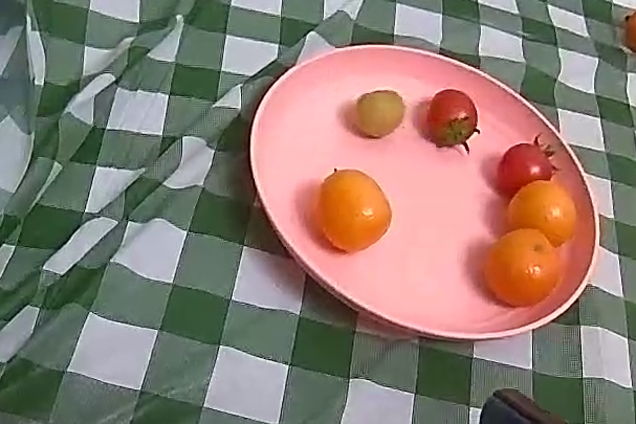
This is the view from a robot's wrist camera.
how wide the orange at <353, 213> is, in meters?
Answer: 0.036
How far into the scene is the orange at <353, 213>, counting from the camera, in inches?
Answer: 14.5
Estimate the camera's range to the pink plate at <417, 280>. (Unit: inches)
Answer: 15.0
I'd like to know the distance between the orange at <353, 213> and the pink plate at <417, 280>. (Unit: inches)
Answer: 2.0
